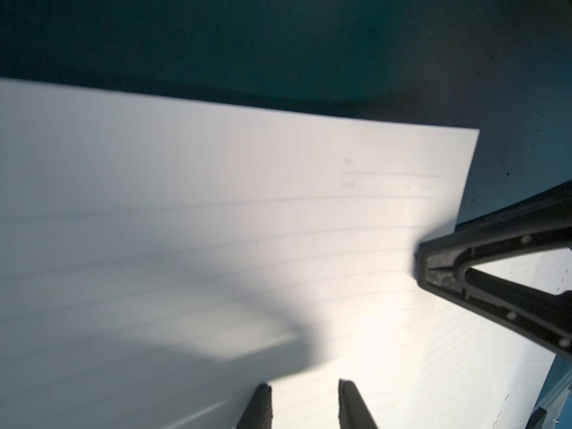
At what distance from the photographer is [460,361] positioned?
0.168 metres

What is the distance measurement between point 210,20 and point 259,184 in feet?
0.118

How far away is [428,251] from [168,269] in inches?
3.61

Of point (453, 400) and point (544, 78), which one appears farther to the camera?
point (453, 400)

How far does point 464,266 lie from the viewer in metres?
0.098

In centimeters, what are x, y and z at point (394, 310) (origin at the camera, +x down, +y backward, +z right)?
(4.0, -11.9, 4.9)

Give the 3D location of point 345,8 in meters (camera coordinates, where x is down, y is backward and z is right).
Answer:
(-0.053, -0.078, 0.017)

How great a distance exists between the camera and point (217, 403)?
0.087 meters

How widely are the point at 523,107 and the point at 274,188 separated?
148 millimetres

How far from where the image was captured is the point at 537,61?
132mm

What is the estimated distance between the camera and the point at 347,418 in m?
0.072

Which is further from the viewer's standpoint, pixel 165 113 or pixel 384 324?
pixel 384 324

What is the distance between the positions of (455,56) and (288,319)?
11.0 centimetres

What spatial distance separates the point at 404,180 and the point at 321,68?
0.049m

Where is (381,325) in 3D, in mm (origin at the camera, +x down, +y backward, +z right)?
(46, -117, 42)

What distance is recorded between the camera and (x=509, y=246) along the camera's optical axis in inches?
3.51

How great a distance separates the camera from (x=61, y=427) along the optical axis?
6.7cm

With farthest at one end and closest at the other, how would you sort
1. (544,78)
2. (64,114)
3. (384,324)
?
(544,78), (384,324), (64,114)

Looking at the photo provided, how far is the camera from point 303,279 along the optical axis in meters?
0.089

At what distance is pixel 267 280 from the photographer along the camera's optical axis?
3.28 inches

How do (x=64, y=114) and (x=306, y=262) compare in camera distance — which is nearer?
(x=64, y=114)

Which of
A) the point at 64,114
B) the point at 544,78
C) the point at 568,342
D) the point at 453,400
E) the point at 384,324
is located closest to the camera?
the point at 64,114

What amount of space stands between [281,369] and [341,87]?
89 millimetres
